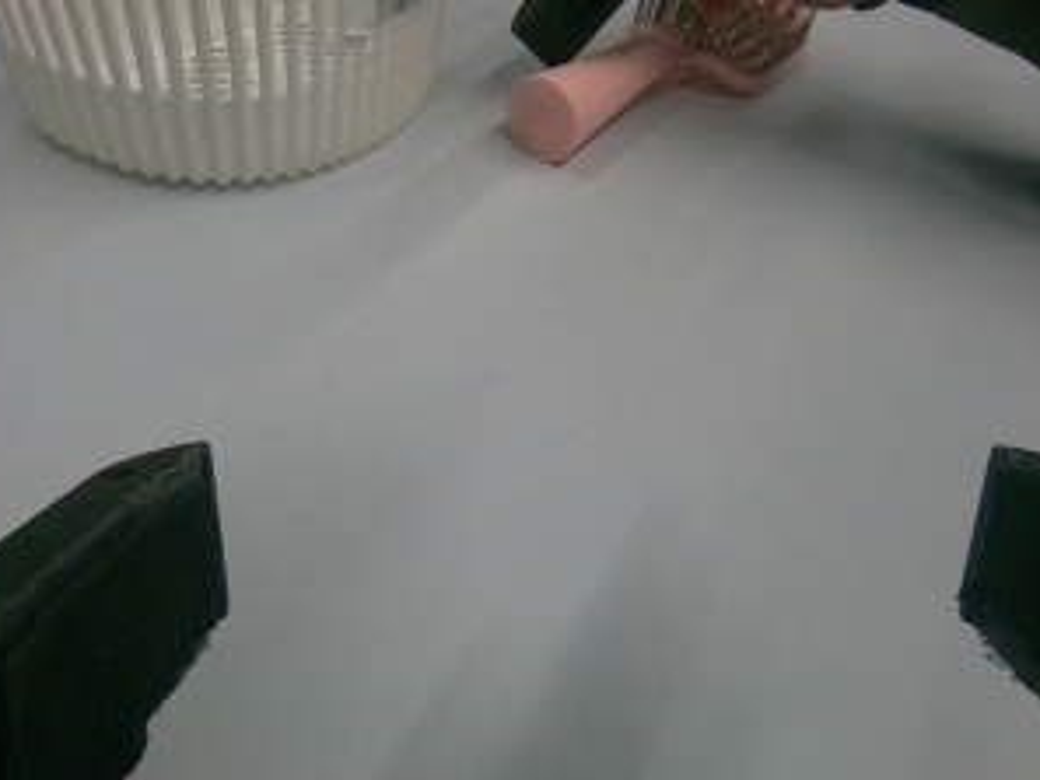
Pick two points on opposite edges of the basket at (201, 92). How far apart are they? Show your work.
True size ≈ 12.6 cm
Edge pixels: (19, 92), (425, 92)
Apparent size = 425 − 19 = 406 px
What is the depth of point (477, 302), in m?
0.230
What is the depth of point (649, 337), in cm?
23.3
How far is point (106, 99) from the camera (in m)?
0.212
